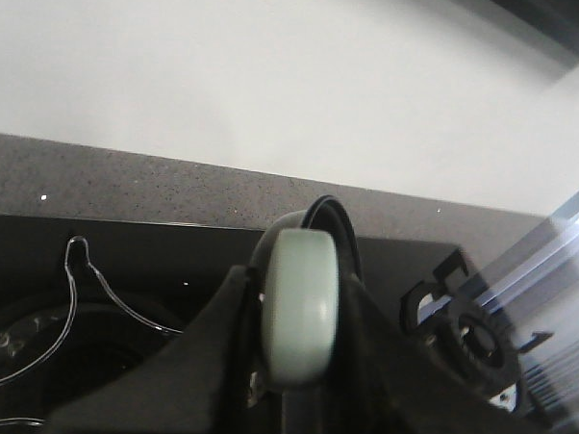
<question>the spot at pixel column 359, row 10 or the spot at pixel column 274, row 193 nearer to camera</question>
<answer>The spot at pixel column 359, row 10.</answer>
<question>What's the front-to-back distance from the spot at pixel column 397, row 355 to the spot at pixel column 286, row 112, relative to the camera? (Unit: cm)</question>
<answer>46 cm.</answer>
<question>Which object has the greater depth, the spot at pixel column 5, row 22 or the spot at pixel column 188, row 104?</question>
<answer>The spot at pixel column 188, row 104.</answer>
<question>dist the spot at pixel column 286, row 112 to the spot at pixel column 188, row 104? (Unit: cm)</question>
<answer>11 cm.</answer>
